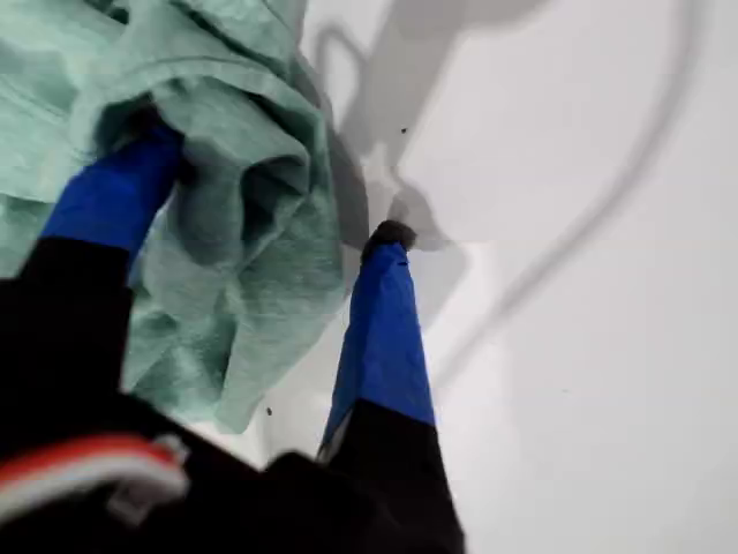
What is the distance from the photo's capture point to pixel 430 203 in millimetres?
170

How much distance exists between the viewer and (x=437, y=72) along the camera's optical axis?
6.03 inches

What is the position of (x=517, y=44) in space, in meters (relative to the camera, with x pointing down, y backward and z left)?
(-0.060, -0.146, -0.039)

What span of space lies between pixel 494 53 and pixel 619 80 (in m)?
0.03

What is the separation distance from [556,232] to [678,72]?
5.0 centimetres

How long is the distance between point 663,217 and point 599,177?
0.069 ft

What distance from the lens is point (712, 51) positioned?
0.452ft

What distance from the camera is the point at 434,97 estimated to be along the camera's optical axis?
0.16 meters

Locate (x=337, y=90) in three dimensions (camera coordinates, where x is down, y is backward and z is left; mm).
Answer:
(-53, -161, 8)

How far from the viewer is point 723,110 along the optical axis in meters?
0.14

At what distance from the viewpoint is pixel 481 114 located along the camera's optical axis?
155mm

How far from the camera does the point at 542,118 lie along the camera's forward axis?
6.00 inches

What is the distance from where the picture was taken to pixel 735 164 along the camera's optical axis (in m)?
0.15

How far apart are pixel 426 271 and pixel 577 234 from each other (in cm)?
4.6
